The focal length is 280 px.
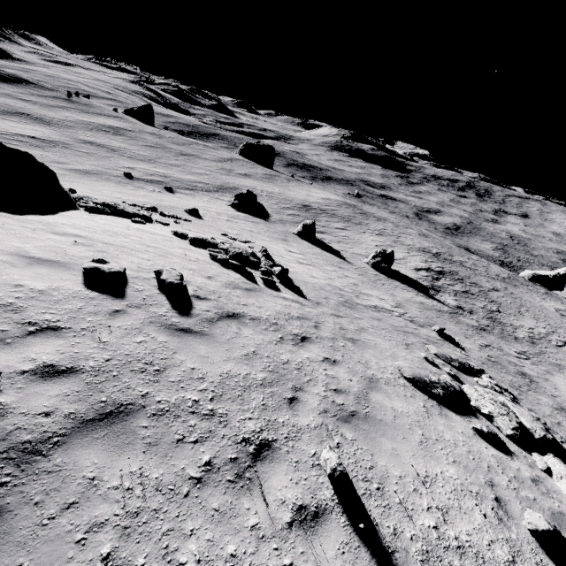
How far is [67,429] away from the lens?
3.52 meters

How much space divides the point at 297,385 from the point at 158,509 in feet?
11.3

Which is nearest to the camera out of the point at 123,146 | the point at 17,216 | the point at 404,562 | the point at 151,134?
the point at 404,562

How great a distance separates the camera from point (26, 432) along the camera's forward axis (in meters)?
3.31

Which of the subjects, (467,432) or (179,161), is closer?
(467,432)

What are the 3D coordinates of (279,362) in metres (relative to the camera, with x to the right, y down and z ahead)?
(-0.07, 1.86, 6.65)

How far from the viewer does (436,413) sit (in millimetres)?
7273

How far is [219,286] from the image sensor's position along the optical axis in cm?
959

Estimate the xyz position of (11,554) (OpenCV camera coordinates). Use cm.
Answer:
(-236, 236, 245)

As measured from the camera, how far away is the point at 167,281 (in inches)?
298

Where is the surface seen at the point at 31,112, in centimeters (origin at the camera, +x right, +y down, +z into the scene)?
(-5409, -3660, 6084)

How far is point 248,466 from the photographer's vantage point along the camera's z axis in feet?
13.2

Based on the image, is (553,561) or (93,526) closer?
(93,526)

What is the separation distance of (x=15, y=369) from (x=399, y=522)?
5888 mm

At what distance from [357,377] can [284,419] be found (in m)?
3.05

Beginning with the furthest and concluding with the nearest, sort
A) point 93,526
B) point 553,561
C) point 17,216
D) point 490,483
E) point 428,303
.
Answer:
point 428,303 > point 17,216 > point 490,483 > point 553,561 > point 93,526

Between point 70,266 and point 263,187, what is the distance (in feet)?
168

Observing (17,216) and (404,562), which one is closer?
(404,562)

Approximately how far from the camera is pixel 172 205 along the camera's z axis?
29.5 m

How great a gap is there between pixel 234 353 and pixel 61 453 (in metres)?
3.39

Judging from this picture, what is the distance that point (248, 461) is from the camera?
4105mm

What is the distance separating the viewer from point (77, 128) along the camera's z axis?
59.7m

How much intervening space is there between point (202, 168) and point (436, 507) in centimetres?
6257
